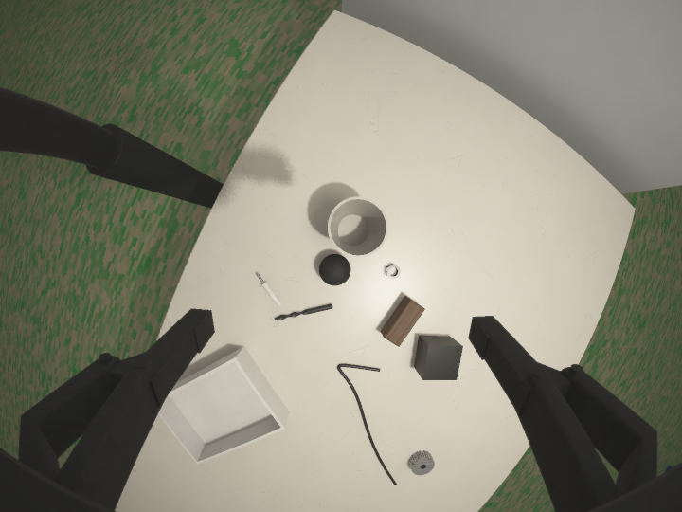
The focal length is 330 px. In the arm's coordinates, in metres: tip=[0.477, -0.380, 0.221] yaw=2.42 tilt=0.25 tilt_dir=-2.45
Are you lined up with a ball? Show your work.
Ball: at (334, 269)
Spot straight below the gripper: (334, 269)
Error right in the picture ≈ 0.001 m
Error up in the picture ≈ 0.001 m
Picture right, in the arm's axes = (cos(yaw), sin(yaw)) = (cos(2.42), sin(2.42)) = (-0.751, 0.661)
Picture up, in the arm's axes = (-sin(yaw), cos(yaw)) = (-0.661, -0.751)
Move = error right × picture right + error up × picture up = 0.001 × (-0.751, 0.661) + 0.001 × (-0.661, -0.751) = (-0.001, 0.000) m
New position = tip + move = (0.477, -0.380) + (-0.001, 0.000) = (0.476, -0.380) m
Length of the move = √((-0.001)² + 0.000²) = 0.001 m
Lined up (within 0.02 m)? 0.001 < 0.02, so yes
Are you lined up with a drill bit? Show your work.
Drill bit: at (305, 312)
Spot straight below the gripper: (334, 269)
Error right in the picture ≈ -0.038 m
Error up in the picture ≈ -0.064 m
Picture right, in the arm's axes = (cos(yaw), sin(yaw)) = (cos(2.42), sin(2.42)) = (-0.751, 0.661)
Picture up, in the arm's axes = (-sin(yaw), cos(yaw)) = (-0.661, -0.751)
Move = error right × picture right + error up × picture up = -0.038 × (-0.751, 0.661) + (-0.064) × (-0.661, -0.751) = (0.071, 0.023) m
New position = tip + move = (0.477, -0.380) + (0.071, 0.023) = (0.548, -0.357) m
Length of the move = √(0.071² + 0.023²) = 0.075 m
Lined up (within 0.02 m)? 0.075 ≥ 0.02, so no
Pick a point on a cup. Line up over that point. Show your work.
Cup: at (358, 227)
Spot straight below the gripper: (334, 269)
Error right in the picture ≈ 0.033 m
Error up in the picture ≈ 0.057 m
Picture right, in the arm's axes = (cos(yaw), sin(yaw)) = (cos(2.42), sin(2.42)) = (-0.751, 0.661)
Picture up, in the arm's axes = (-sin(yaw), cos(yaw)) = (-0.661, -0.751)
Move = error right × picture right + error up × picture up = 0.033 × (-0.751, 0.661) + 0.057 × (-0.661, -0.751) = (-0.062, -0.021) m
New position = tip + move = (0.477, -0.380) + (-0.062, -0.021) = (0.415, -0.401) m
Length of the move = √((-0.062)² + (-0.021)²) = 0.065 m
Lined up already (within 0.02 m)? 0.065 ≥ 0.02, so no
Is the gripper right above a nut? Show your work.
Nut: at (397, 273)
Spot straight below the gripper: (334, 269)
Error right in the picture ≈ 0.089 m
Error up in the picture ≈ -0.006 m
Picture right, in the arm's axes = (cos(yaw), sin(yaw)) = (cos(2.42), sin(2.42)) = (-0.751, 0.661)
Picture up, in the arm's axes = (-sin(yaw), cos(yaw)) = (-0.661, -0.751)
Move = error right × picture right + error up × picture up = 0.089 × (-0.751, 0.661) + (-0.006) × (-0.661, -0.751) = (-0.063, 0.063) m
New position = tip + move = (0.477, -0.380) + (-0.063, 0.063) = (0.414, -0.317) m
Length of the move = √((-0.063)² + 0.063²) = 0.089 m
Lined up (within 0.02 m)? 0.089 ≥ 0.02, so no
